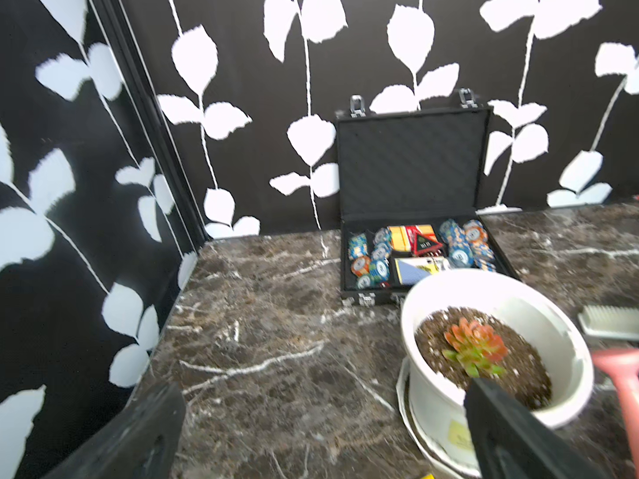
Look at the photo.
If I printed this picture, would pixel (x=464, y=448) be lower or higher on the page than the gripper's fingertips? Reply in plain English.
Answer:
Pixel (x=464, y=448) is lower in the picture.
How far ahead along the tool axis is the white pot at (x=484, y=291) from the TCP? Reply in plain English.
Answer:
224 mm from the fingertips.
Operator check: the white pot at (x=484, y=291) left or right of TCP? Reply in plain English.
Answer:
Hmm, right.
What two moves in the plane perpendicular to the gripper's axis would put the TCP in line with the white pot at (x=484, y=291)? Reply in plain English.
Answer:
You'd move 196 mm right and 140 mm down.
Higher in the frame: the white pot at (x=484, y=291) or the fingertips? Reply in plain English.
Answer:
In the frame, the white pot at (x=484, y=291) appears higher than the fingertips.
